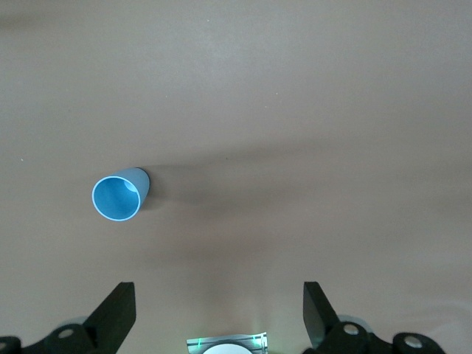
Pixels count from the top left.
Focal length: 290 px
What left/right and up/down correction puts the small muted-blue tapered cup at (x=119, y=195) dead ahead of the jaws, in cm? Count right and down as positive.
Answer: -21.4, -0.2
How far ahead of the fingertips, along the gripper's axis, is the small muted-blue tapered cup at (x=119, y=195), in cm?
Answer: 37.1
